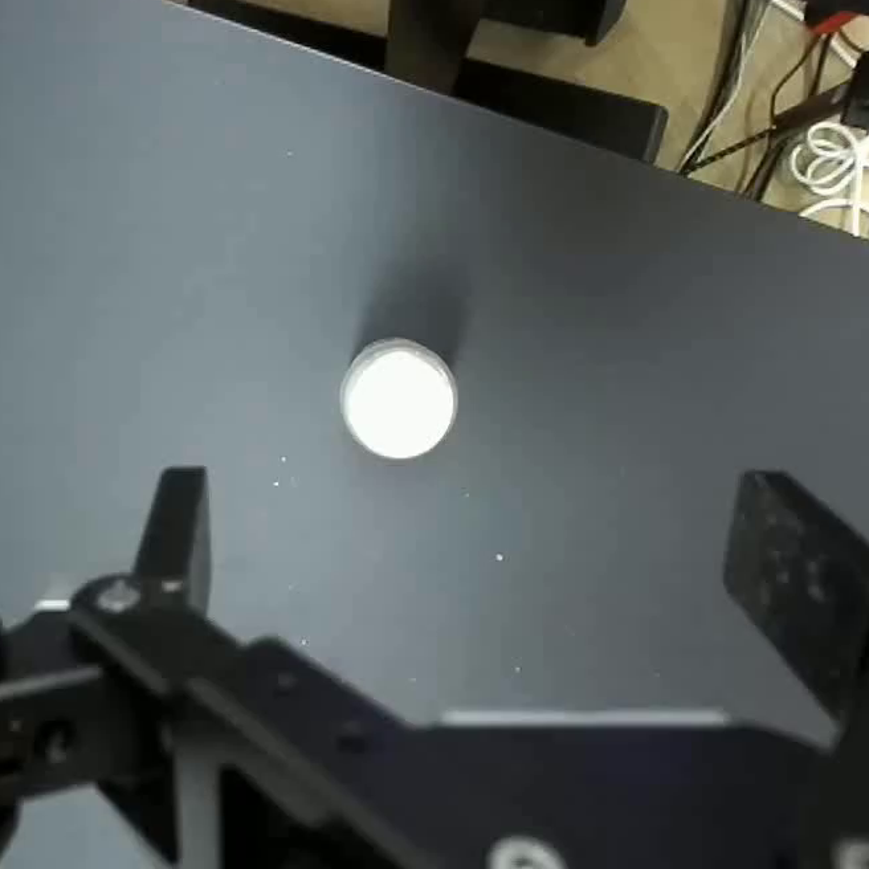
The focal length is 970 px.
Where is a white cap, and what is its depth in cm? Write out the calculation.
Position in the image: (398, 383)
Edge pixels: (372, 451), (424, 347)
Apparent size = √((424 - 372)² + (451 - 347)²) = 116 px
Physical size ≈ 4.7 cm
Distance from the camera = focal length · physical size / apparent size = 970 · 4.7 / 116 = 39.3 cm
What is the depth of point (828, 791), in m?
0.076
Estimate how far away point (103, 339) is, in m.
0.507
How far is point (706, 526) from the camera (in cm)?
49.5
